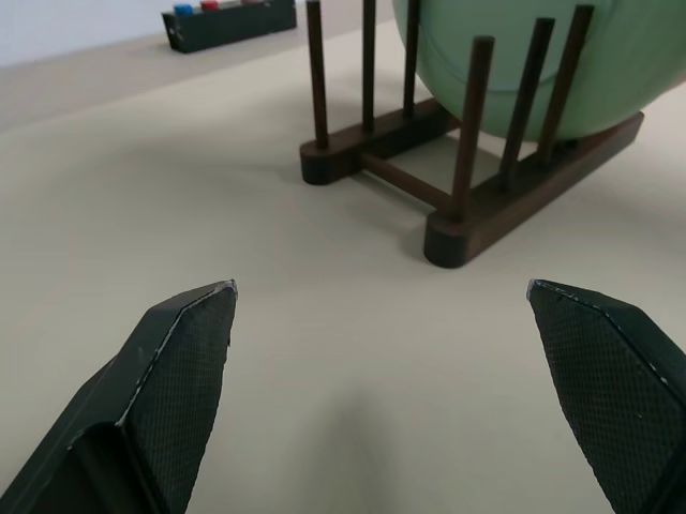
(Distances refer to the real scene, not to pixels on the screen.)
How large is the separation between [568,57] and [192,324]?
21.2 centimetres

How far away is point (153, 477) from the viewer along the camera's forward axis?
6.1 cm

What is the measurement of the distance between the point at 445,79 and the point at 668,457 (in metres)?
0.26

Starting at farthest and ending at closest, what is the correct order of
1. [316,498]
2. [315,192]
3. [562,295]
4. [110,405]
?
[315,192], [316,498], [562,295], [110,405]

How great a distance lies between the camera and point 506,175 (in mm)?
213

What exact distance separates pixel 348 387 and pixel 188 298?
7.9 cm

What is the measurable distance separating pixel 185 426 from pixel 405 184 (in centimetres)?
19.5

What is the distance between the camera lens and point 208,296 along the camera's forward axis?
87mm

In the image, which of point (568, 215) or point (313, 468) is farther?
point (568, 215)

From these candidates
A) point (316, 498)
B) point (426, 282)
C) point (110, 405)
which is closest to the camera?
point (110, 405)

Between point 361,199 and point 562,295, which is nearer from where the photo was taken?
point 562,295

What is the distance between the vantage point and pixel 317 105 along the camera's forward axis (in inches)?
9.50

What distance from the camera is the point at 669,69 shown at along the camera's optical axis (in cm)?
19.5

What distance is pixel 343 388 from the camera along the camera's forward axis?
0.15 meters

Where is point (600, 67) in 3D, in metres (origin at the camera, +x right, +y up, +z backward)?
(0.125, 0.093, -0.202)

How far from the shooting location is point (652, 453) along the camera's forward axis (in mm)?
62

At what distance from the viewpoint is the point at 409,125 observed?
292 millimetres

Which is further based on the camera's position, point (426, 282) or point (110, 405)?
point (426, 282)

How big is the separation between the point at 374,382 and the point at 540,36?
0.16m

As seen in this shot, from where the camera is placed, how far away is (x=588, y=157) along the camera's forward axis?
0.25m

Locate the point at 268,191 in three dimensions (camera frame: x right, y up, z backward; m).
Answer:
(-0.045, 0.041, -0.255)

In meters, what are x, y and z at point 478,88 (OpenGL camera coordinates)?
(0.054, 0.068, -0.166)

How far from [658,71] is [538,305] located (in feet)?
0.57
